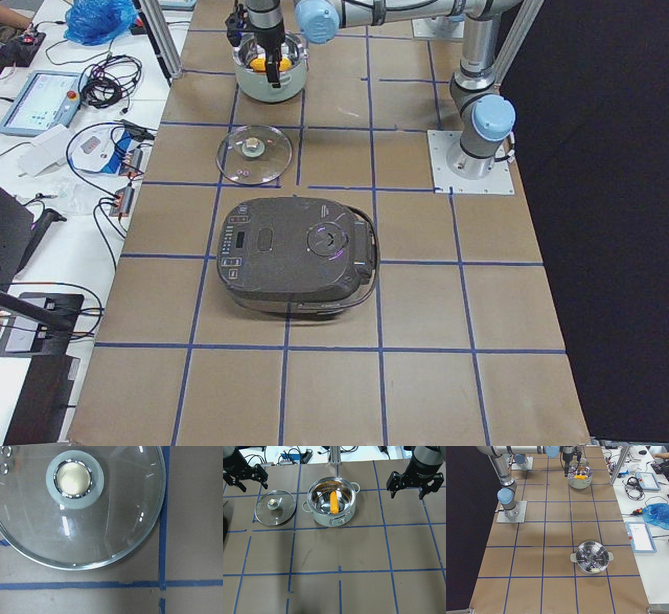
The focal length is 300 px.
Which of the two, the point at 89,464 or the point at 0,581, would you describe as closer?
the point at 89,464

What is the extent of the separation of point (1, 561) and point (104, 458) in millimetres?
198

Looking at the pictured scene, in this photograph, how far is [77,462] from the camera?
359 mm

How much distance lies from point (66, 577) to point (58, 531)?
0.07m

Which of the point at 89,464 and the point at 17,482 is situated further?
the point at 17,482

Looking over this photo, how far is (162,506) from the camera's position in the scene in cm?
42.6

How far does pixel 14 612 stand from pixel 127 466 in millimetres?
260

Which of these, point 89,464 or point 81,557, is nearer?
point 89,464

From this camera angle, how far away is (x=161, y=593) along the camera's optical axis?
0.44m

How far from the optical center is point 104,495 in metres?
0.42

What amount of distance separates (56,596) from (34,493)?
0.14 metres

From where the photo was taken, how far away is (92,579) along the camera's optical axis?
43.1cm

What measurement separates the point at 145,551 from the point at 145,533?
0.091 ft

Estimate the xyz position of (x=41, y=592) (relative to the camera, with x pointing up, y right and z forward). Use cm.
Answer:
(-8.8, -10.0, 42.9)

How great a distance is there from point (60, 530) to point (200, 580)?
0.703 feet

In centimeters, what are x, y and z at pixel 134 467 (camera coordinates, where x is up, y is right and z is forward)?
(8.4, 3.1, 41.7)

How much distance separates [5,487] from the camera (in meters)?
0.41

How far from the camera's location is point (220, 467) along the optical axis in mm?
423

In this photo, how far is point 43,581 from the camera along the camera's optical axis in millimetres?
428

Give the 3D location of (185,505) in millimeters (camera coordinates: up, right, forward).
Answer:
(35, 104, 426)

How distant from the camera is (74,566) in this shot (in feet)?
1.39
